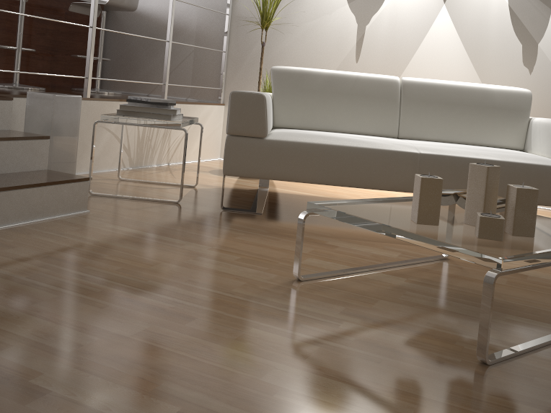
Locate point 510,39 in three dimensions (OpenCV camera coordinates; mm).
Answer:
(1538, -1086, 4010)

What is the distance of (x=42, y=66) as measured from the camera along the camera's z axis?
4916 millimetres

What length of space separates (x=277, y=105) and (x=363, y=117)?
0.48 metres

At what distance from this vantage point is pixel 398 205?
2.15 m

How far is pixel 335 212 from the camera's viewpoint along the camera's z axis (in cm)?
195

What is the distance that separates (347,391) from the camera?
4.45ft

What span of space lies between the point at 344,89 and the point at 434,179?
5.64 feet

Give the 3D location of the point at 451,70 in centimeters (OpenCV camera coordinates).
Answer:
(120, -92, 421)

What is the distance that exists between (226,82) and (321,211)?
321cm

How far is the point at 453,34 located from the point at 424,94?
0.99 meters

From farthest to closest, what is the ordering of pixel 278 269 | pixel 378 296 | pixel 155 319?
pixel 278 269, pixel 378 296, pixel 155 319

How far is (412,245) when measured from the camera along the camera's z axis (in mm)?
2710

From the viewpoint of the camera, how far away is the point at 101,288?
1.82m

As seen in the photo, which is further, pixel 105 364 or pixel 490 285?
pixel 490 285

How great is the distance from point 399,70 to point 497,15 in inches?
29.4

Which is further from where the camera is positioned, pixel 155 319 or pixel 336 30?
pixel 336 30

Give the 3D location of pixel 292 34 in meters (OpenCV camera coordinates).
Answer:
(0.13, -1.31, 4.69)

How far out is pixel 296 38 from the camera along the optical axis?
4.68 meters

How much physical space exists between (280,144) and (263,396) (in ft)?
5.53

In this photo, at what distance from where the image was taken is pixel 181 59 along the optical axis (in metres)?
5.17

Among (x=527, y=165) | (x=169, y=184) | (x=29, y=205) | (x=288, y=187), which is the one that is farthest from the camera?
(x=288, y=187)

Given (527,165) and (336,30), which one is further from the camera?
(336,30)

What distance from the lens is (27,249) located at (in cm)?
213
